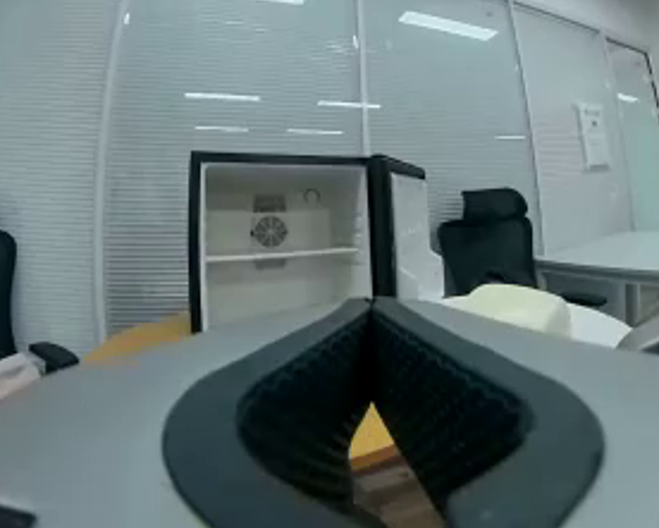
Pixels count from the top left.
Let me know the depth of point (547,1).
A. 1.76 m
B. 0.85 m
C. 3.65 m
A
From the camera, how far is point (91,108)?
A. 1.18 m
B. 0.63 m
A
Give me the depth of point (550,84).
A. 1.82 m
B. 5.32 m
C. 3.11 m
A
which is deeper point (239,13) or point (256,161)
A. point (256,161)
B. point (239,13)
B
